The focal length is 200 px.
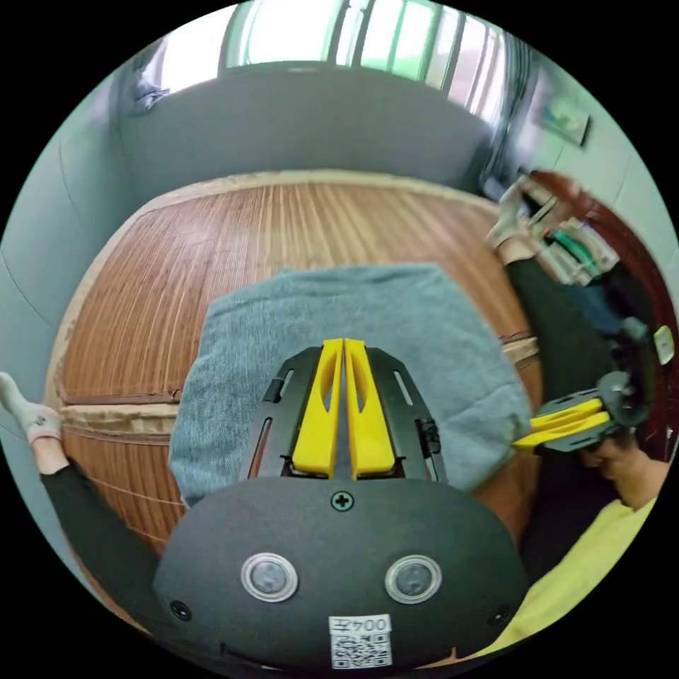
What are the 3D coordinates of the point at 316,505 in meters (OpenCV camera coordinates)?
(-0.007, 0.044, 0.044)

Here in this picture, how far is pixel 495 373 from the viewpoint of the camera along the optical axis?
0.23 m

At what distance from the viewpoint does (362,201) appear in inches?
19.03

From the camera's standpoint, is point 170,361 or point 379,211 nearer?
point 170,361

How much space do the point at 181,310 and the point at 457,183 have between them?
1.93 m

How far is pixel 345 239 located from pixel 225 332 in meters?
0.30

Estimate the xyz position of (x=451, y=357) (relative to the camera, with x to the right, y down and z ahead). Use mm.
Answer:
(145, 15, 241)

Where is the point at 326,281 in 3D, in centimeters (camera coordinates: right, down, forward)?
(-2.0, -8.3, 25.3)

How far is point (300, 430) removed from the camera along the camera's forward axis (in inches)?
2.81

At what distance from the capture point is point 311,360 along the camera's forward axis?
0.10 meters

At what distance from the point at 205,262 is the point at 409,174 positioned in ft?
4.93

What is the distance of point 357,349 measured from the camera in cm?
11.7

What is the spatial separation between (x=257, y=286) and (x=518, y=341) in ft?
1.53

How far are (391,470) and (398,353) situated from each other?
18.4cm

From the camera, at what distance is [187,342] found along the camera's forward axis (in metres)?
0.23

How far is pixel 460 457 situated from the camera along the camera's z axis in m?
0.18

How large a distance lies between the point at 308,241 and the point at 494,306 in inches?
16.03

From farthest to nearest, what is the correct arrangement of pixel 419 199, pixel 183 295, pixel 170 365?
pixel 419 199 → pixel 183 295 → pixel 170 365

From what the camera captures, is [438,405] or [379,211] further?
[379,211]

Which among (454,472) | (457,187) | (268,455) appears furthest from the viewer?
(457,187)

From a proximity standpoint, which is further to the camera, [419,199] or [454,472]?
[419,199]

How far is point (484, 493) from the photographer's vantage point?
16.2cm

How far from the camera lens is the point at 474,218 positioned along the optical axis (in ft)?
1.96
